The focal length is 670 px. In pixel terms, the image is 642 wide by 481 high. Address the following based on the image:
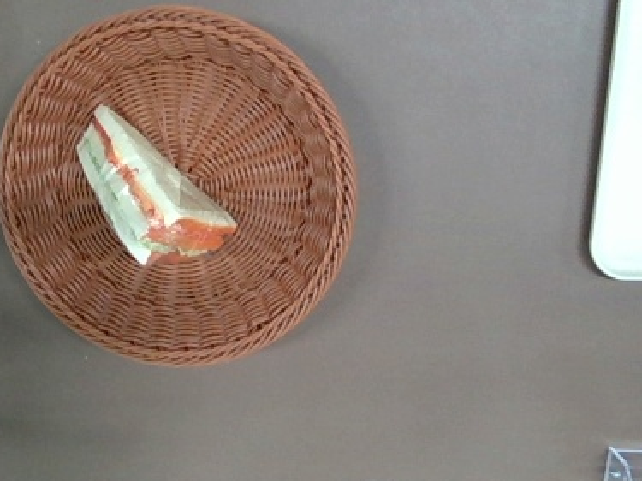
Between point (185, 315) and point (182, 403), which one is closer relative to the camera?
point (185, 315)

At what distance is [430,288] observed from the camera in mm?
610

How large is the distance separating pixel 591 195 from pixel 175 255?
1.201 feet

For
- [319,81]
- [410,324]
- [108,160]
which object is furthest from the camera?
[410,324]

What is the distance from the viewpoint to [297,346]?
0.617 meters

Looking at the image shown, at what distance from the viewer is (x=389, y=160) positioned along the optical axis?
0.582m

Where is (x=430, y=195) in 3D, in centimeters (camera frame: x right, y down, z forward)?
(9.5, -3.9, 59.1)

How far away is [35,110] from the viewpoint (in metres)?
0.513

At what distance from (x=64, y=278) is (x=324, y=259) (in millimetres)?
225

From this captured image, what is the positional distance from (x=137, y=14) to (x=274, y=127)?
14.2cm

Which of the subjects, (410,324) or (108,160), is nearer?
(108,160)

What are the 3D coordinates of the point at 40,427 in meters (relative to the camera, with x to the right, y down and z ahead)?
(-0.272, 0.181, 0.625)

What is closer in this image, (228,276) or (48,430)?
(228,276)

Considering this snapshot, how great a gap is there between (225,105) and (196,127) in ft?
0.101

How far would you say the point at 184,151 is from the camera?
0.556 meters

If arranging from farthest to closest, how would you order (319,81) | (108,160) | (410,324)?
1. (410,324)
2. (319,81)
3. (108,160)

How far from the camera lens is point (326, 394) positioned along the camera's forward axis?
0.629 m

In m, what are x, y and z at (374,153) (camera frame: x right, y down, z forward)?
(0.045, -0.076, 0.580)

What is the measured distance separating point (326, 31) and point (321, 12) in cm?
1.6

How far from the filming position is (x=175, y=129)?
552 mm

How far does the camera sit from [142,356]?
0.558 meters

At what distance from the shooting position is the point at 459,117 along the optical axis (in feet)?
1.892

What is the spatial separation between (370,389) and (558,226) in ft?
0.734
